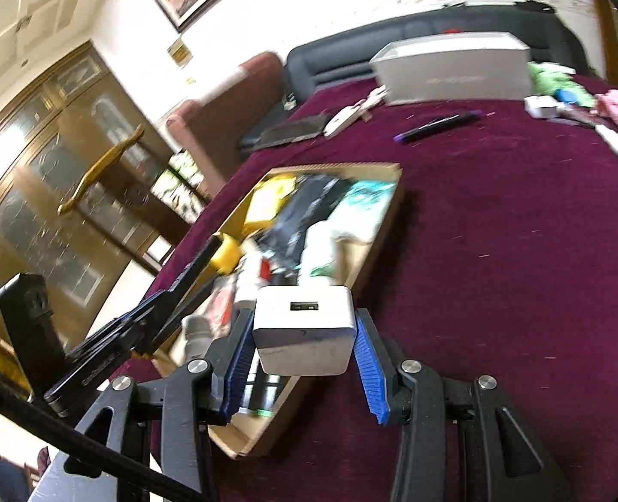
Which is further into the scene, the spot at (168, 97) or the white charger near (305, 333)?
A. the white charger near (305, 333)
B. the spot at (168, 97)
B. the spot at (168, 97)
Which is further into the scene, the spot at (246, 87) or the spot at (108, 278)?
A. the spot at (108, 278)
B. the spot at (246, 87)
A. the spot at (108, 278)
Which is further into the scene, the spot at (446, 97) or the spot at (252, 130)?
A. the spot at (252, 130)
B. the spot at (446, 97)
A. the spot at (252, 130)
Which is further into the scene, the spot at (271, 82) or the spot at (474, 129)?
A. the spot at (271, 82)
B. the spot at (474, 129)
A. the spot at (271, 82)
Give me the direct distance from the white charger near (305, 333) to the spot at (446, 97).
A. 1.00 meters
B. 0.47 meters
B. 0.47 meters
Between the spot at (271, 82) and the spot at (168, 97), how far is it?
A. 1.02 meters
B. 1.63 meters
B. 1.63 meters
